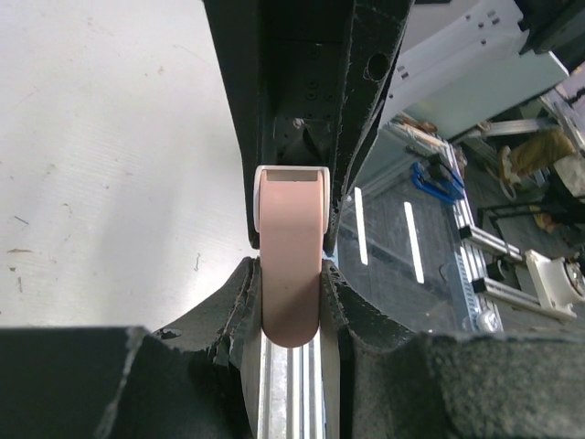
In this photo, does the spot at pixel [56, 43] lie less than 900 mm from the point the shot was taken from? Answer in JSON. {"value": true}
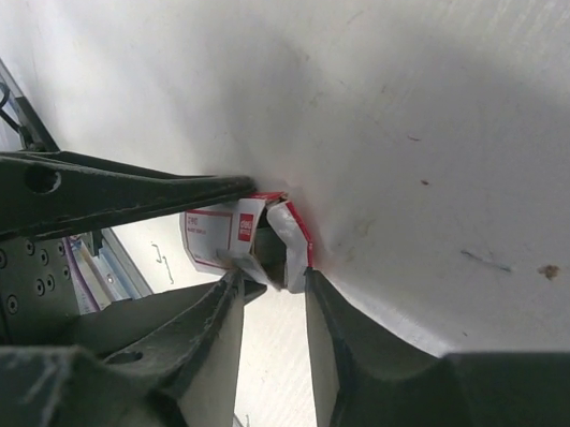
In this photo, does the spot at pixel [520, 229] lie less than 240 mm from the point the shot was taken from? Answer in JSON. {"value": true}
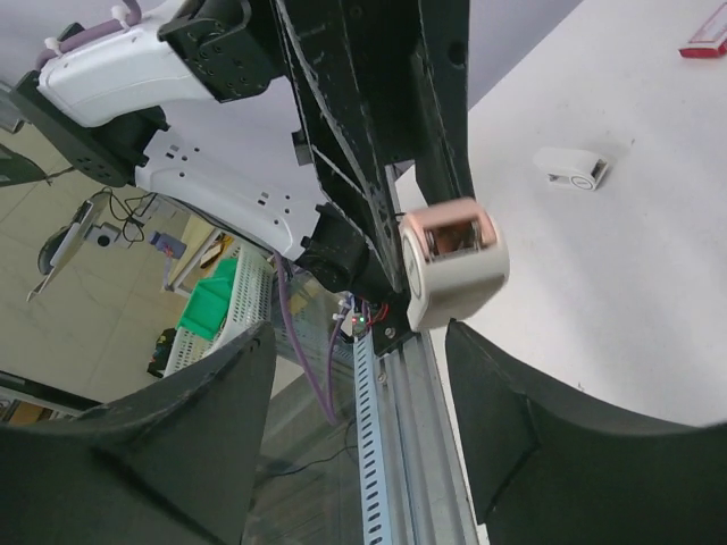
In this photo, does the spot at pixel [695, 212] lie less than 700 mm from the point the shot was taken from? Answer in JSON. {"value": true}
